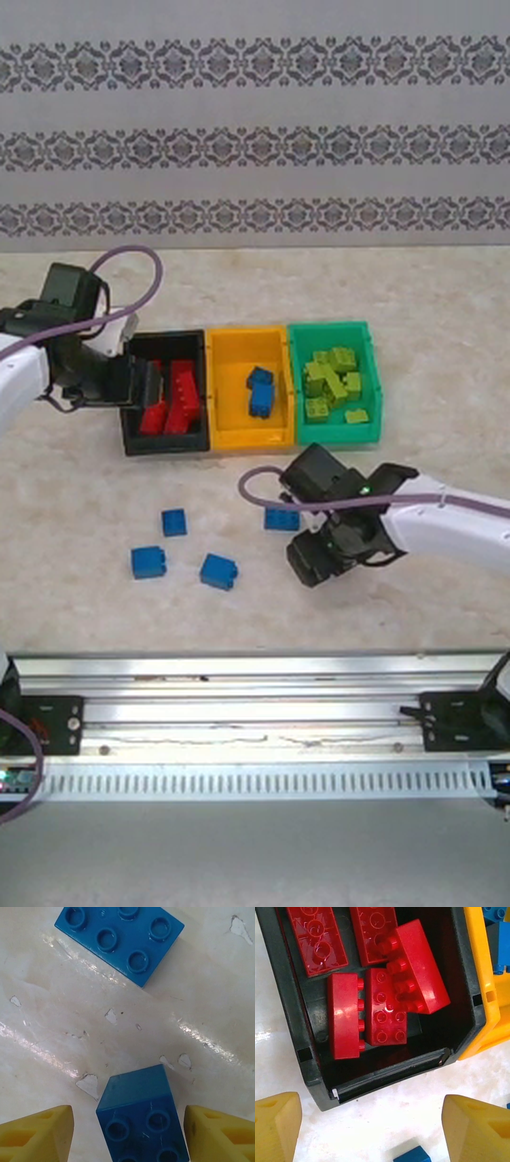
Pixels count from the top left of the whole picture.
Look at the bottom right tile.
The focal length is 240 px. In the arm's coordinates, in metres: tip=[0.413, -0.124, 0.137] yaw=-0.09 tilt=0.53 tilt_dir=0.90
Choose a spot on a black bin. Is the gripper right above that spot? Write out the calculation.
Black bin: pixel (280, 993)
Where the gripper would land: (331, 1057)
Offset right in the picture: about -0.035 m
Offset up in the picture: about 0.047 m
Picture right, in the arm's axes = (cos(yaw), sin(yaw)) = (cos(-0.09), sin(-0.09)) = (0.996, -0.090)
Picture up, in the arm's axes = (-sin(yaw), cos(yaw)) = (0.090, 0.996)
Move = offset right * picture right + offset up * picture up = -0.035 * (0.996, -0.090) + 0.047 * (0.090, 0.996) = (-0.031, 0.050) m
New position = tip + move = (0.413, -0.124) + (-0.031, 0.050) = (0.382, -0.074) m
Distance to move = sqrt((-0.031)^2 + 0.050^2) = 0.059 m
Lined up (within 0.02 m)? 0.059 >= 0.02, so no
